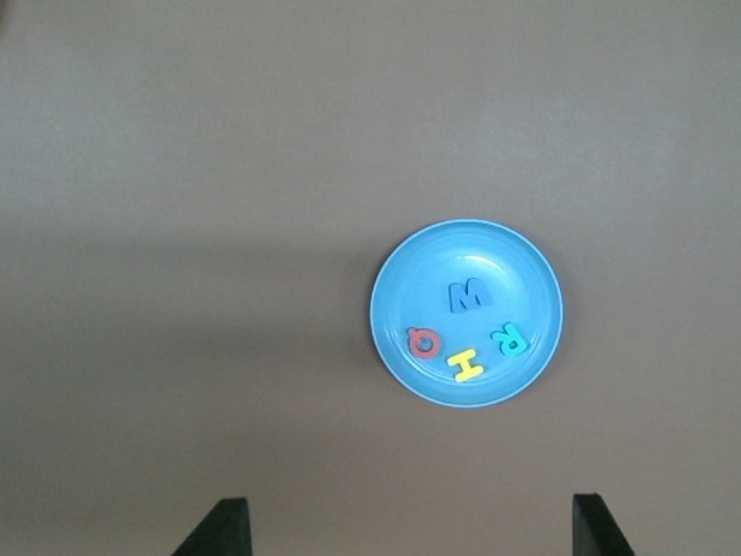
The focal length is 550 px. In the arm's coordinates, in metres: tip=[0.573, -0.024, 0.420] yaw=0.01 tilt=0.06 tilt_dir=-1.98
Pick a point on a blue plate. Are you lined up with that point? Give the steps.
Blue plate: pixel (465, 302)
Going straight down, the gripper lands at: (443, 292)
Error right in the image ≈ 0.023 m
Error up in the image ≈ -0.009 m
Image right, in the arm's axes = (cos(yaw), sin(yaw)) = (cos(0.01), sin(0.01)) = (1.000, 0.010)
Image up, in the arm's axes = (-sin(yaw), cos(yaw)) = (-0.010, 1.000)
Move = error right × image right + error up × image up = 0.023 × (1.000, 0.010) + (-0.009) × (-0.010, 1.000) = (0.023, -0.009) m
Target = tip + move = (0.573, -0.024) + (0.023, -0.009) = (0.596, -0.033) m
Length of the move = √(0.023² + (-0.009)²) = 0.025 m
Lined up (within 0.02 m)? 0.025 ≥ 0.02, so no
